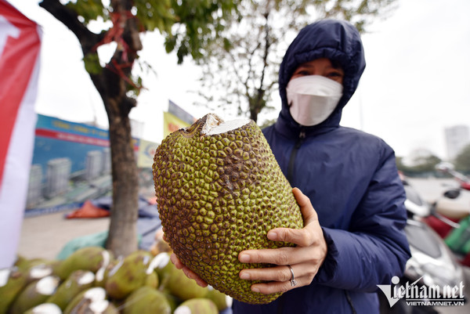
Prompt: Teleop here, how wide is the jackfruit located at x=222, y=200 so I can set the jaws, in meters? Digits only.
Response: 0.198

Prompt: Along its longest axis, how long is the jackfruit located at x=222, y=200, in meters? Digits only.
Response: 0.279

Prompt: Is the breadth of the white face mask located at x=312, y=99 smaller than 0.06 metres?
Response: no

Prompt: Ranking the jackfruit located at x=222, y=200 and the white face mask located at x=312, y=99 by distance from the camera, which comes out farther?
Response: white face mask

